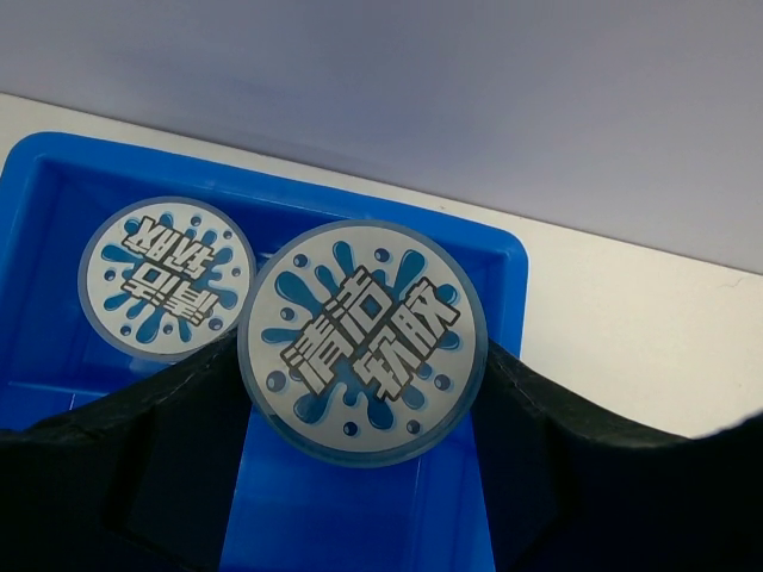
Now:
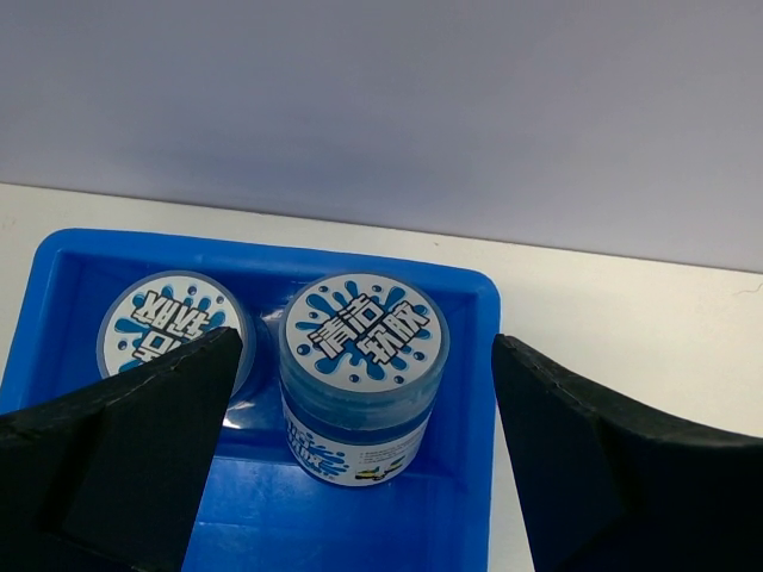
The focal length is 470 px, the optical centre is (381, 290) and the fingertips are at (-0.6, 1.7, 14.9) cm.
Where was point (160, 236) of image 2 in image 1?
[161, 154]
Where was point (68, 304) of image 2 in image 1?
[45, 222]
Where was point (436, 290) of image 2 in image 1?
[461, 247]
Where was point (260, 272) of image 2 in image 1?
[277, 208]
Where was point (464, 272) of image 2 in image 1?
[491, 231]
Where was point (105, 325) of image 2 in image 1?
[90, 251]
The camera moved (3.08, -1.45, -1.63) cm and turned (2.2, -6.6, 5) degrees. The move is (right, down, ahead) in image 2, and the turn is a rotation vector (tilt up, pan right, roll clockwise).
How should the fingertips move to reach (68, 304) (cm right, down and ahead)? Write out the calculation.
Same point in image 1: (45, 222)
Lens distortion: small
With the camera's turn undone = (45, 222) rotated by (-2.2, 6.6, -5) degrees = (118, 270)
Shift in x = 118 - 68 = 50 px
Pixels from centre = 118 - 381 = -263 px
Depth = (focal length · move right - pixels from centre · move ahead) / shift = (470 · 3.08 - (-263) · (-1.63)) / 50 = (1447.6 - 428.69) / 50 = 1018.91 / 50 = 20.4 cm
Right of the camera ≈ -13.8 cm
Down from the camera ≈ 0.6 cm
Offset = (right, down, depth) - fingertips = (-13.8, 0.6, 20.4) - (-0.6, 1.7, 14.9) = (-13.2, -1.1, 5.5) cm
Would the fingertips close on that exact spot? no
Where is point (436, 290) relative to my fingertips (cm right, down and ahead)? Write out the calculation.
Same point in image 1: (461, 247)
Lens distortion: small
With the camera's turn undone = (461, 247) rotated by (-2.2, 6.6, -5) degrees = (514, 255)
Shift in x = 514 - 436 = 78 px
Pixels from centre = 514 - 381 = 133 px
Depth = (focal length · move right - pixels from centre · move ahead) / shift = (470 · 3.08 - 133 · (-1.63)) / 78 = (1447.6 - (-216.79)) / 78 = 1664.39 / 78 = 21.3 cm
Right of the camera = (x - centre x) · depth / focal length = (436 - 381) · 21.3 / 470 = 2.5 cm
Down from the camera = (y - centre y) · depth / focal length = (290 - 290) · 21.3 / 470 = 0.0 cm
Offset = (right, down, depth) - fingertips = (2.5, 0.0, 21.3) - (-0.6, 1.7, 14.9) = (3.1, -1.7, 6.4) cm
Would the fingertips close on that exact spot? no
